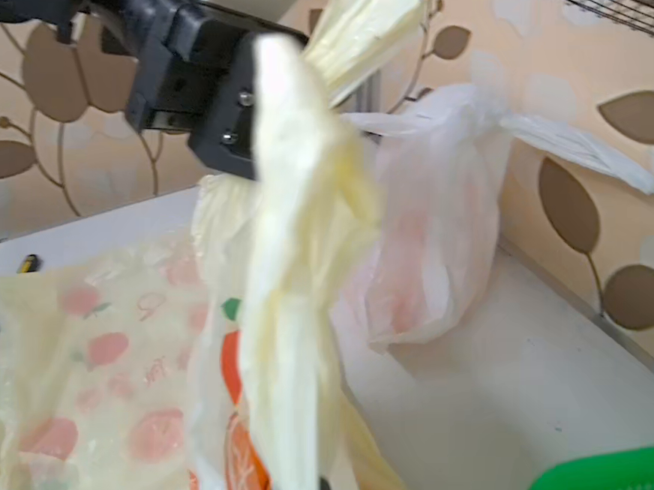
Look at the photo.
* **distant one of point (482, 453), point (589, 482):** Point (482, 453).
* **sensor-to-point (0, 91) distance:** 669 mm.
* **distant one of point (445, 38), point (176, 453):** Point (445, 38).
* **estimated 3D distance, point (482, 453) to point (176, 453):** 283 mm.
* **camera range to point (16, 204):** 760 mm.
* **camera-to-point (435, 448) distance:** 482 mm.
